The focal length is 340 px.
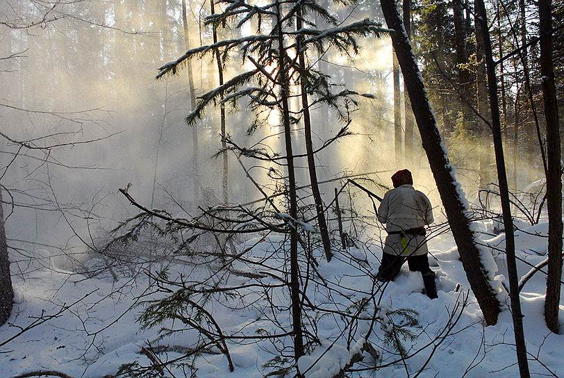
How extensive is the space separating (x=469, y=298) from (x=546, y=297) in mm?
1136

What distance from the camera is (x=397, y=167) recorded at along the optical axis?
564 inches

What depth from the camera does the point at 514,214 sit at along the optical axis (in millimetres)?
10391

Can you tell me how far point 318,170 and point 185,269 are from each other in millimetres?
25282

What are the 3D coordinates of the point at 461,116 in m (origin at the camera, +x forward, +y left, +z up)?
(15.88, -8.32, 3.37)

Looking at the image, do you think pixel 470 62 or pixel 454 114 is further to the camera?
pixel 454 114

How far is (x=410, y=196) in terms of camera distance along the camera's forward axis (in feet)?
16.2

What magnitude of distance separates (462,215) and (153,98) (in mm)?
28489

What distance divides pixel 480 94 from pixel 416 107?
8645 millimetres

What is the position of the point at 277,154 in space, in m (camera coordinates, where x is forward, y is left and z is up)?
(2.28, 0.03, 0.23)

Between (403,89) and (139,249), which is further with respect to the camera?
(403,89)

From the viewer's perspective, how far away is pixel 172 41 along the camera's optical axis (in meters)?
26.8

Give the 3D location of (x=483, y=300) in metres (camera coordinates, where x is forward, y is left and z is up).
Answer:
(3.56, -2.09, -1.16)

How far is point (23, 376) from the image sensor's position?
2.96 m

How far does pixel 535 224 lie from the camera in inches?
215

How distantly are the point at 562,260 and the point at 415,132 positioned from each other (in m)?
29.4

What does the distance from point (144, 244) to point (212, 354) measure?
6791 mm

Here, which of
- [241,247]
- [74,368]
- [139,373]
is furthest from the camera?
[241,247]

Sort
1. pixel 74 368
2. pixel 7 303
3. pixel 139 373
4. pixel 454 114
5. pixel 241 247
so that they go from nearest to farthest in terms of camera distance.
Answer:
pixel 139 373, pixel 74 368, pixel 7 303, pixel 241 247, pixel 454 114

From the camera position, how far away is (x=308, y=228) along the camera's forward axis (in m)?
1.83

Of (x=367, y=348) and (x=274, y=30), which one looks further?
(x=274, y=30)

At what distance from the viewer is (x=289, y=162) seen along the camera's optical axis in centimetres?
234

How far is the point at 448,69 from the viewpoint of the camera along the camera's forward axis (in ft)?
52.6
